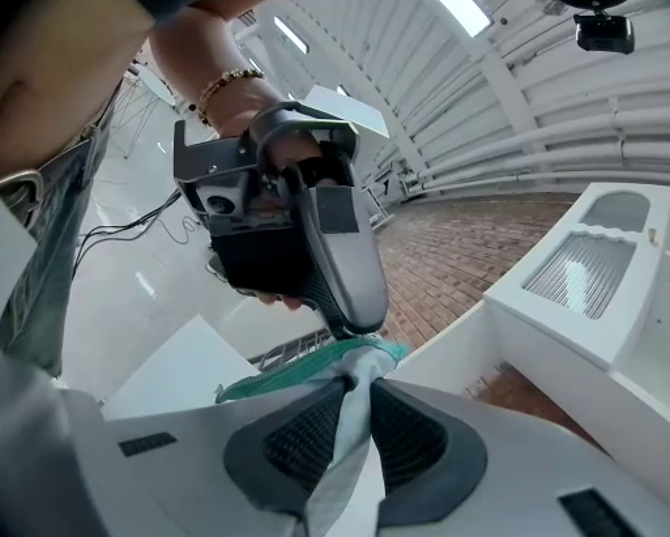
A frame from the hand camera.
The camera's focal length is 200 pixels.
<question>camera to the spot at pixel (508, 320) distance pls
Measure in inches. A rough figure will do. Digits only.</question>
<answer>12</answer>
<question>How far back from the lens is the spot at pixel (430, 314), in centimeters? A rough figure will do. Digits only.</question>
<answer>88</answer>
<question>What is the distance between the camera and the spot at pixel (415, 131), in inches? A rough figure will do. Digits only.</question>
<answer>94</answer>
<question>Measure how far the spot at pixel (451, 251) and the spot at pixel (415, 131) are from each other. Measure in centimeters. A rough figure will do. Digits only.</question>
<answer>224</answer>
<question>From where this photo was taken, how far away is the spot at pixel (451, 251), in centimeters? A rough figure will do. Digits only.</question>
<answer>121</answer>
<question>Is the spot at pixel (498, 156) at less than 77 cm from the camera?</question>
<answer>no</answer>
